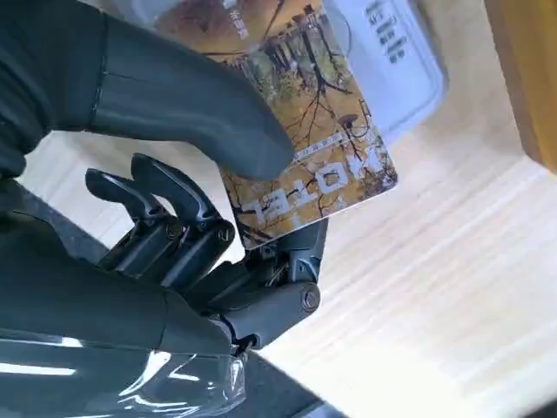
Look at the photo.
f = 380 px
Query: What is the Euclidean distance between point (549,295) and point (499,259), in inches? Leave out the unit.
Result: 2.3
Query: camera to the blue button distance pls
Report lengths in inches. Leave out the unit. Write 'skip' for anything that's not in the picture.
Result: skip
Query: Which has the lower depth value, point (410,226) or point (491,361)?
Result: point (410,226)
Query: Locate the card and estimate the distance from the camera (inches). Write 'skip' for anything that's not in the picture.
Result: (303,123), 4.7 inches
